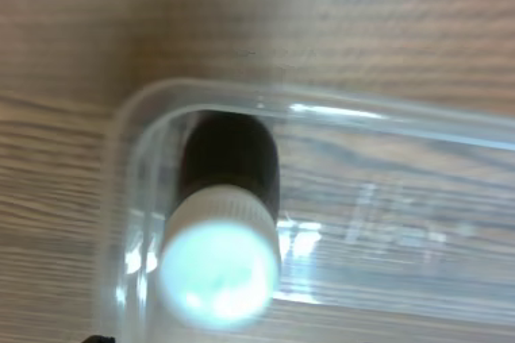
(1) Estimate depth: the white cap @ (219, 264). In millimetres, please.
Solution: About 100 millimetres
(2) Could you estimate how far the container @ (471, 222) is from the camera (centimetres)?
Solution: About 22.7 centimetres
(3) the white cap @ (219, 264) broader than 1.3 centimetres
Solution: Yep
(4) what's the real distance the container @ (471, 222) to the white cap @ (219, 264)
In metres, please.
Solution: About 0.180 metres
